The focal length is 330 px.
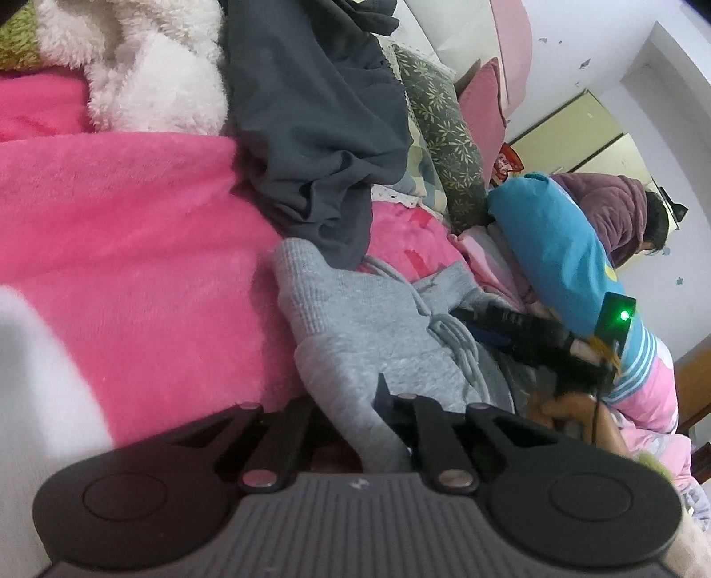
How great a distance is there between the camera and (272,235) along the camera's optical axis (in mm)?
168

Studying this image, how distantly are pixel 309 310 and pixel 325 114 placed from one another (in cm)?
14.3

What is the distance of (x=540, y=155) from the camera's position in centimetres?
170.2

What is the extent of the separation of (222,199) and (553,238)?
0.500 metres

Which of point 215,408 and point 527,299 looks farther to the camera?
point 527,299

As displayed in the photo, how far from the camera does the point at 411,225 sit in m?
0.380

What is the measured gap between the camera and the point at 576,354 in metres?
0.223

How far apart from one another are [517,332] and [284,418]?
23.1 cm

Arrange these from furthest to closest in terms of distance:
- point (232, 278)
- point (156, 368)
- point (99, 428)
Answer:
point (232, 278) → point (156, 368) → point (99, 428)

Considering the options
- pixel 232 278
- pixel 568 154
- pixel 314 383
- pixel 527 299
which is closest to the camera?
pixel 314 383

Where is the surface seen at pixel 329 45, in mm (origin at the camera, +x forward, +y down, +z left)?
(207, -208, 23)

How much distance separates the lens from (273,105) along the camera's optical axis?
153 mm

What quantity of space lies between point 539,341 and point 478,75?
2.449 feet

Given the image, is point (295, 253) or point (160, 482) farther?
point (295, 253)

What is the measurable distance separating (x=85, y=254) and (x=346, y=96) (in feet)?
0.704

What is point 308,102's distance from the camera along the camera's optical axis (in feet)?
0.596

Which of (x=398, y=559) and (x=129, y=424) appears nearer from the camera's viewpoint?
(x=398, y=559)

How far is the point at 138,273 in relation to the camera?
9.1 cm

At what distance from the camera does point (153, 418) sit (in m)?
0.077

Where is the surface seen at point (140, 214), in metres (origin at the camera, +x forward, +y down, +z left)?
(0.100, -0.033, 0.081)

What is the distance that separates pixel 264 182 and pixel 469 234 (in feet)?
1.514

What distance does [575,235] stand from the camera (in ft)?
1.493

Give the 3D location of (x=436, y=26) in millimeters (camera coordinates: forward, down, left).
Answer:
(470, -548, -155)
